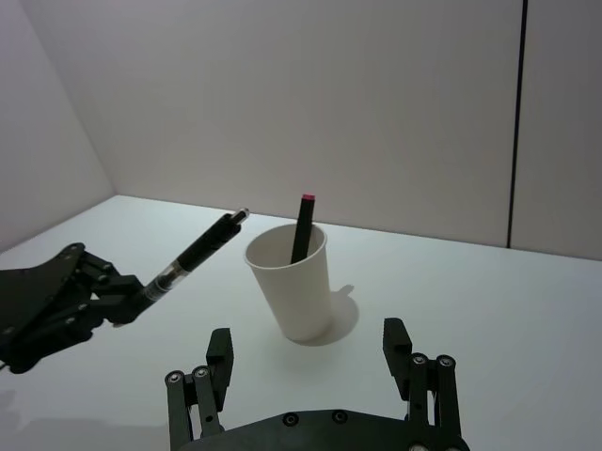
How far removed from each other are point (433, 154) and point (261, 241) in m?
0.246

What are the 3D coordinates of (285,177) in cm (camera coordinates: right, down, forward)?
(-2.2, -8.5, 64.4)

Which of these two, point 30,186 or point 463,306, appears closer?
point 463,306

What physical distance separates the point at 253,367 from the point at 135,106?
1.955ft

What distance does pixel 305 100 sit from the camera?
1.760ft

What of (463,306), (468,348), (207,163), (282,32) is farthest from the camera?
(207,163)

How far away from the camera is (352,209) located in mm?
601

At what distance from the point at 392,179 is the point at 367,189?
0.046m

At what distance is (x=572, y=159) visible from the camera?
0.390 m

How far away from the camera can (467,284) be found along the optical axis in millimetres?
452

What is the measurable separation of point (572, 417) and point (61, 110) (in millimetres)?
1023

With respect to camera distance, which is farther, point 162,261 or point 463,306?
point 162,261

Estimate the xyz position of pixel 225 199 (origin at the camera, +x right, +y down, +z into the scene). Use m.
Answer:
(-0.151, -0.054, 0.769)

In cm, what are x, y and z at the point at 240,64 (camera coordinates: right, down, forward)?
(-8.8, -24.8, 56.5)

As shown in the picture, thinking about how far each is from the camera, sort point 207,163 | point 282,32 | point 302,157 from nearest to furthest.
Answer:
point 282,32 < point 302,157 < point 207,163

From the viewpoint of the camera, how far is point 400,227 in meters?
0.565

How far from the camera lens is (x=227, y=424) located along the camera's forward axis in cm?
37.4

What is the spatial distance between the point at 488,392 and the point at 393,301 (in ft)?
0.469

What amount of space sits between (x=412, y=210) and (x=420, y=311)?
0.533 ft

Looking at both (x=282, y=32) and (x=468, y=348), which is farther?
(x=282, y=32)

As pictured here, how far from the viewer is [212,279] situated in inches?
22.61

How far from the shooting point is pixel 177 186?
2.730 ft

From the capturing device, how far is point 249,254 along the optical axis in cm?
40.4
